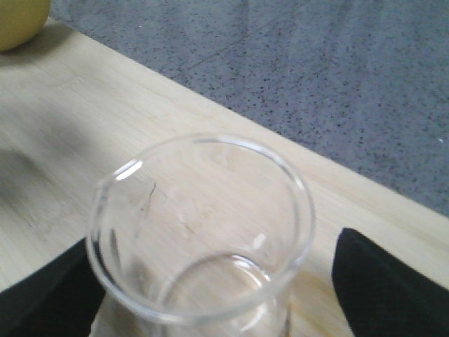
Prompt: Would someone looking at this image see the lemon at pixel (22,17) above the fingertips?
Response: Yes.

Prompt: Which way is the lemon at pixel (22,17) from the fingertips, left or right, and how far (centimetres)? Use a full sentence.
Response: Lining my fingers up with the lemon at pixel (22,17) takes a sideways move of 14.4 centimetres left.

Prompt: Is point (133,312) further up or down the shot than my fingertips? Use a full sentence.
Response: Point (133,312) is further down in the shot.

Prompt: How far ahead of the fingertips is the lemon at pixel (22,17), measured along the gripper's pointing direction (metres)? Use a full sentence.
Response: Only counting the approach direction, the lemon at pixel (22,17) is forward of the fingertip plane by 0.170 metres.

